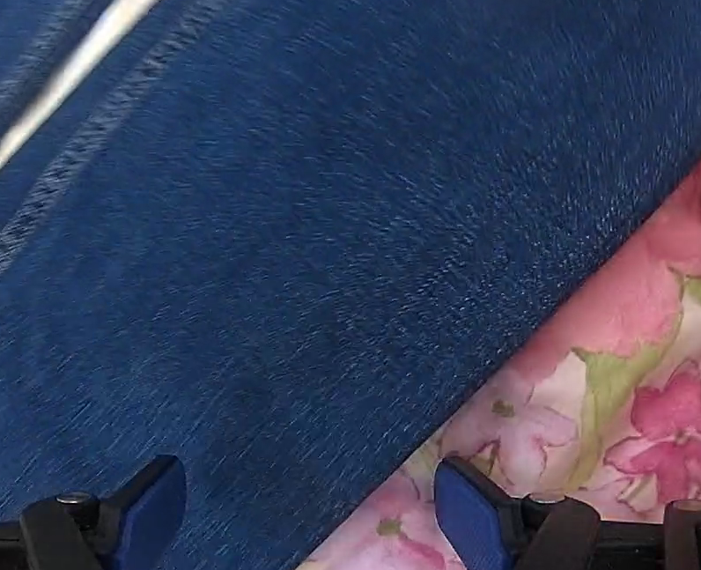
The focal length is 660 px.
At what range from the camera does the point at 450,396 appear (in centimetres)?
15.0

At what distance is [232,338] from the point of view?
0.166m

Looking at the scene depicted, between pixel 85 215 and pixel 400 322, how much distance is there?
0.102 m

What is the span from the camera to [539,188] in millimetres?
150

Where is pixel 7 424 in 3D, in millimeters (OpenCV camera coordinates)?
(-107, 43, 183)

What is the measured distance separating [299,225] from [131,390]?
65 millimetres

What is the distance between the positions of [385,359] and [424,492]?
0.035 metres

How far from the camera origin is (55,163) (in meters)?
0.198

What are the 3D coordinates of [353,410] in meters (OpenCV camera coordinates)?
(0.001, 0.030, 0.156)

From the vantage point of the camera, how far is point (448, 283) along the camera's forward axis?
6.03 inches

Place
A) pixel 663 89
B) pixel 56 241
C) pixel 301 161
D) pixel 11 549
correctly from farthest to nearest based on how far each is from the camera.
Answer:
1. pixel 56 241
2. pixel 301 161
3. pixel 663 89
4. pixel 11 549

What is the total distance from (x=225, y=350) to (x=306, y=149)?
0.184ft

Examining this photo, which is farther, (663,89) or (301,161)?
(301,161)

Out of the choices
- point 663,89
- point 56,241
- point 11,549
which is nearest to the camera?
point 11,549

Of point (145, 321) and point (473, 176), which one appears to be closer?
point (473, 176)

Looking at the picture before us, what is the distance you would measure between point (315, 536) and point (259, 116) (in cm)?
11.1

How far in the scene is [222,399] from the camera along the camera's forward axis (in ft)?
0.539

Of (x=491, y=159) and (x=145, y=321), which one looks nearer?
(x=491, y=159)

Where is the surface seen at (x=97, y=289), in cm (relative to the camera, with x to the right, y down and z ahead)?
(-7.3, 0.1, 18.2)

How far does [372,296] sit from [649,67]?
0.090 metres

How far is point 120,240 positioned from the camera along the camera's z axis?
183mm

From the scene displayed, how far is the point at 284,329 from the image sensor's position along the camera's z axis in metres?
0.163

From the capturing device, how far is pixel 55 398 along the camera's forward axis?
180mm
